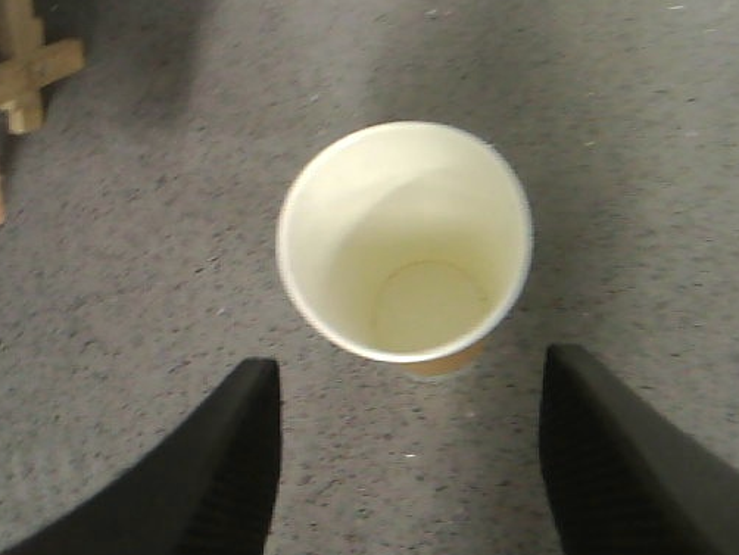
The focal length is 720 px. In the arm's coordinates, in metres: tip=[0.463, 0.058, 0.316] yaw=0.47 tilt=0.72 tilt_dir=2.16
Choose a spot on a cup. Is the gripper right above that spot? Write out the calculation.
Cup: at (405, 224)
Spot straight below the gripper: (447, 445)
Offset right in the image ≈ -0.016 m
Offset up in the image ≈ 0.093 m
Image right, in the arm's axes = (cos(yaw), sin(yaw)) = (cos(0.47), sin(0.47)) = (0.892, 0.453)
Image up, in the arm's axes = (-sin(yaw), cos(yaw)) = (-0.453, 0.892)
Move = offset right · image right + offset up · image up = -0.016 · (0.892, 0.453) + 0.093 · (-0.453, 0.892) = (-0.056, 0.076) m
Goal = tip + move = (0.463, 0.058) + (-0.056, 0.076) = (0.407, 0.134) m
Length of the move = √((-0.056)² + 0.076²) = 0.094 m
Lined up (within 0.02 m)? 0.094 ≥ 0.02, so no
